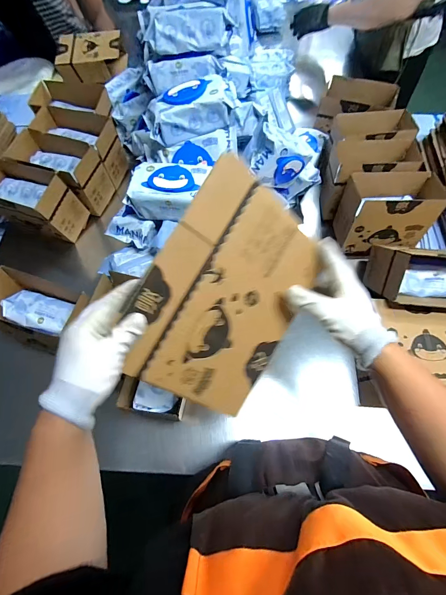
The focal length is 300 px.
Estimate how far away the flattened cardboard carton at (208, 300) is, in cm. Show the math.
Edges: (273, 191), (155, 386)
Actual size: about 29.6 cm
Size in pixels = sqrt((273 - 155)^2 + (386 - 191)^2) = 228 px
Distance from the camera = focal length * actual size / size in pixels = 300 * 29.6 / 228 = 38.9 cm
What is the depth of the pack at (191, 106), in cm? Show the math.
Edges: (146, 124), (236, 93)
Actual size: about 21.2 cm
Size in pixels = sqrt((236 - 146)^2 + (124 - 93)^2) = 95 px
Distance from the camera = focal length * actual size / size in pixels = 300 * 21.2 / 95 = 66.9 cm
